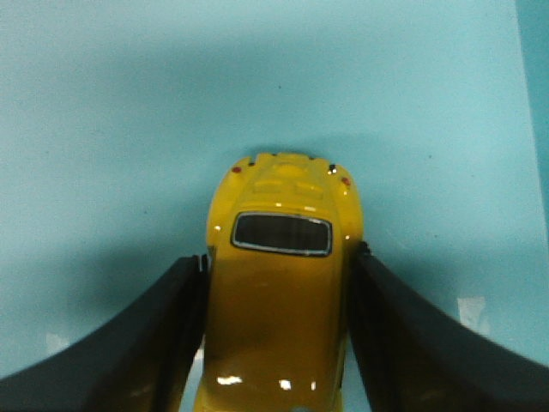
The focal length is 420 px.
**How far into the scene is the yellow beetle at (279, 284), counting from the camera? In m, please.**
Somewhere near 0.108 m.

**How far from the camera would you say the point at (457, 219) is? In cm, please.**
It's roughly 16.2 cm from the lens.

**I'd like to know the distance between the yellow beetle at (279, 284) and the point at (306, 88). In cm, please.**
The distance is about 8.5 cm.

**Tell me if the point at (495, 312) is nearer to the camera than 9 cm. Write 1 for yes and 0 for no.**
0

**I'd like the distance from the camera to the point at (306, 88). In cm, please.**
I'd say 16.4 cm.

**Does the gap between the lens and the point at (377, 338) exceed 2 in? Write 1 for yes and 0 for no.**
1

